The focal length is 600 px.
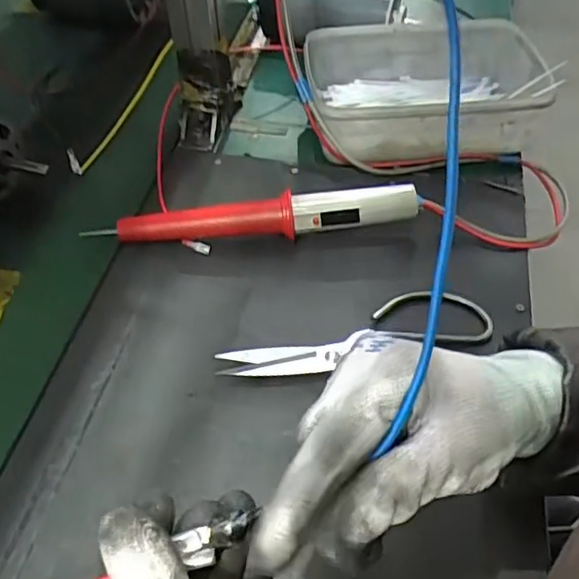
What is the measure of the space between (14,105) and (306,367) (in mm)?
519

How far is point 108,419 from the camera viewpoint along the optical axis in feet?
1.35

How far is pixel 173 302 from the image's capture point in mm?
478

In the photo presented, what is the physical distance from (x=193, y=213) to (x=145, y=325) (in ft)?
0.34

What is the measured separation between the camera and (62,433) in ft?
1.33

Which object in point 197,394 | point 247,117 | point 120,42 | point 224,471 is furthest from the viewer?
point 120,42

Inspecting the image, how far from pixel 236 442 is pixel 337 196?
21.7 centimetres

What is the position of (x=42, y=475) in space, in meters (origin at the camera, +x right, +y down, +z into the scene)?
(-0.159, 0.120, 0.388)

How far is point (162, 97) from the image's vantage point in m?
0.60

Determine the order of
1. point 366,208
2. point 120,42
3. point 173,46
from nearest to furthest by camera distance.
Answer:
point 366,208 < point 173,46 < point 120,42

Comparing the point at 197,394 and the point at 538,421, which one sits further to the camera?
the point at 197,394

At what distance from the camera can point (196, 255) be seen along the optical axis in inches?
20.15

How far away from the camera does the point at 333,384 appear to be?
260 mm

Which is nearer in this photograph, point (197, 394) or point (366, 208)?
point (197, 394)

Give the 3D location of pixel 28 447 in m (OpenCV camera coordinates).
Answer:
(-0.175, 0.106, 0.403)

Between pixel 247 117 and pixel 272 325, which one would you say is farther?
pixel 247 117

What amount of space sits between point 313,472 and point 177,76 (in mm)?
464

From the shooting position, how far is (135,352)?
0.45 meters

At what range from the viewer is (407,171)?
58.1 centimetres

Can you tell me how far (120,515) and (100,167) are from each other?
472mm

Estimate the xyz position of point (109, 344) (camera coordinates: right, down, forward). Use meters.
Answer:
(-0.135, 0.041, 0.452)

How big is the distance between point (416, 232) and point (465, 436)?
0.30 meters

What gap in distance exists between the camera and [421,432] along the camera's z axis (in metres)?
0.24
